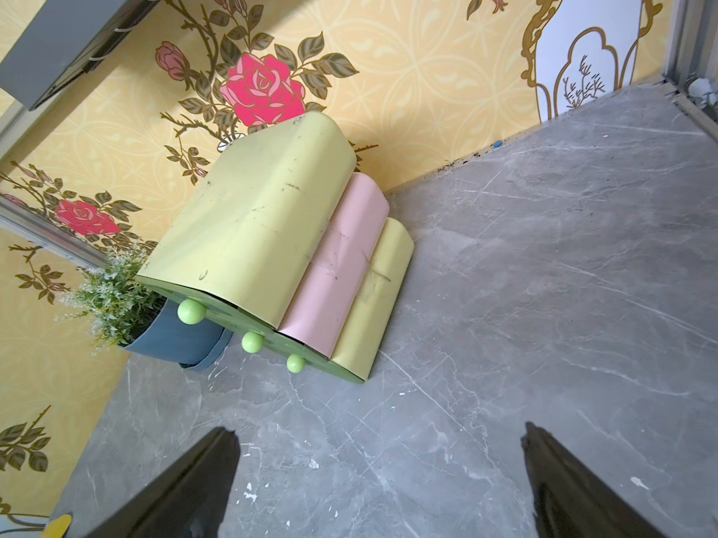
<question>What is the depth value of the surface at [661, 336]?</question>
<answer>About 252 millimeters</answer>
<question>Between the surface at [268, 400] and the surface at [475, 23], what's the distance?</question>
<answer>About 562 millimeters</answer>
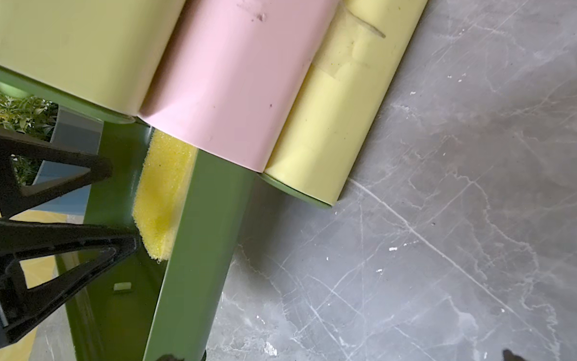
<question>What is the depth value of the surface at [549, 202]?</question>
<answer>About 162 millimeters</answer>
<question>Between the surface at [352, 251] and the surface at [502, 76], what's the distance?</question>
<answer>About 153 millimeters</answer>
